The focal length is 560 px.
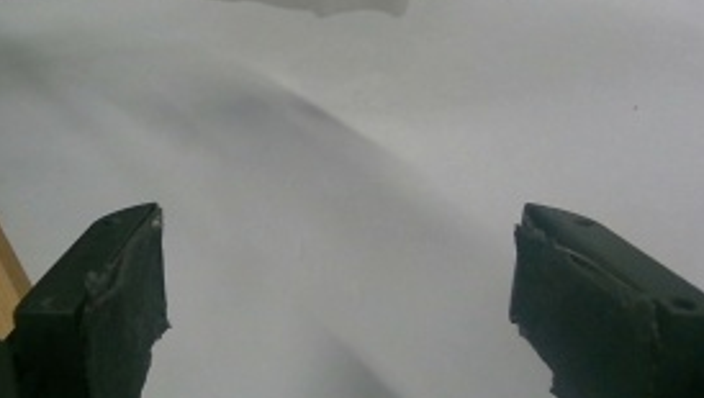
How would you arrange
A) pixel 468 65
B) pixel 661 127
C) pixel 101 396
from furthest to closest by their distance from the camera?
pixel 468 65 > pixel 661 127 > pixel 101 396

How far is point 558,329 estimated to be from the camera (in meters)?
0.086

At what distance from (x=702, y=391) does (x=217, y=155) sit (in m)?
0.172

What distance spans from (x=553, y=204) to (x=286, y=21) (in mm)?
165

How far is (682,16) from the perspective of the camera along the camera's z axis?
28.5cm

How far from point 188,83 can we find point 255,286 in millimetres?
121

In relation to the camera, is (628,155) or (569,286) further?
(628,155)

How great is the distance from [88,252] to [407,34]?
224 mm

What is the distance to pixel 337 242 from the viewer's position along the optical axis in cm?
17.7

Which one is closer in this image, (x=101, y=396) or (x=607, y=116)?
(x=101, y=396)

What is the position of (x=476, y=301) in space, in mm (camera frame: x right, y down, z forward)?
(35, 29, 162)

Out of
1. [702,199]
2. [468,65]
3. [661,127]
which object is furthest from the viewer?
[468,65]

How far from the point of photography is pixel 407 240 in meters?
0.179

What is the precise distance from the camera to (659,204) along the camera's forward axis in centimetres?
19.1

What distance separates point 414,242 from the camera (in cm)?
17.8

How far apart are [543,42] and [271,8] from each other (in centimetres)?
13.7

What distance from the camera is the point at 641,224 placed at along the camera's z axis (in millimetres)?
184

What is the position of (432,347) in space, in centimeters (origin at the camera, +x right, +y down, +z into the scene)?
(2.1, 4.0, 15.1)

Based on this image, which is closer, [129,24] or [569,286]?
[569,286]

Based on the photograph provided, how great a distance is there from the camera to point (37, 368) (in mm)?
65

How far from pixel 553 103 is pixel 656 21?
0.092m

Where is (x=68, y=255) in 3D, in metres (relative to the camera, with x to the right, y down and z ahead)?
(-0.042, 0.008, 0.078)

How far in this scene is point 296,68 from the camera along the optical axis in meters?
0.254
